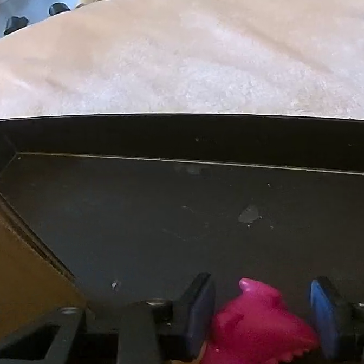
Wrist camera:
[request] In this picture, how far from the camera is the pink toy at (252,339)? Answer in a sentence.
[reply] From the lens, the pink toy at (252,339) is about 4.3 in away.
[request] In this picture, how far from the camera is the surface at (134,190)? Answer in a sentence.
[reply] From the lens, the surface at (134,190) is about 8.5 in away.
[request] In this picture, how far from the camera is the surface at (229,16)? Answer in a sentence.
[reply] From the lens, the surface at (229,16) is about 12.7 in away.
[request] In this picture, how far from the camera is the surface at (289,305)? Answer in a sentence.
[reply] From the lens, the surface at (289,305) is about 5.7 in away.
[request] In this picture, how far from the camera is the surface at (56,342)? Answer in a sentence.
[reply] From the lens, the surface at (56,342) is about 3.0 in away.
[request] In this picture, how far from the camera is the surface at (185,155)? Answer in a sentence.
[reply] From the lens, the surface at (185,155) is about 8.5 in away.
